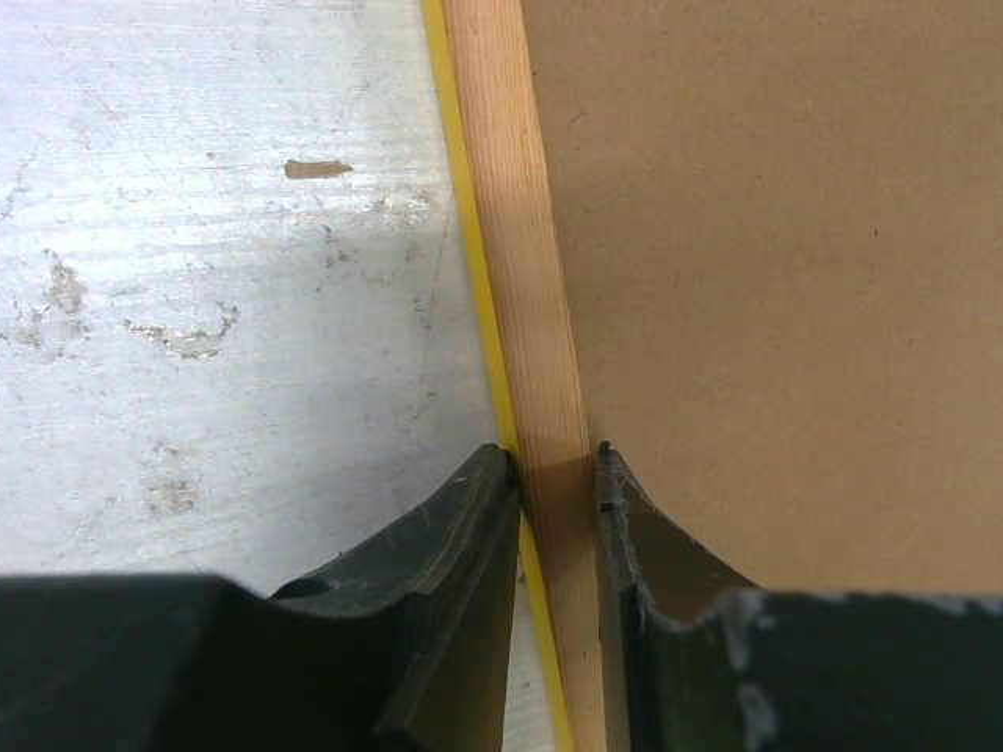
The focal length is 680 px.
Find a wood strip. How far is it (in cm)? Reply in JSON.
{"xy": [558, 470], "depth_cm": 12.4}
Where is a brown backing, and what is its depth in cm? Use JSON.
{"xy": [900, 196], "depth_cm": 17.8}
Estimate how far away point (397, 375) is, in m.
0.146
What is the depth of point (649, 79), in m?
0.152
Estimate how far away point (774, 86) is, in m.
0.162
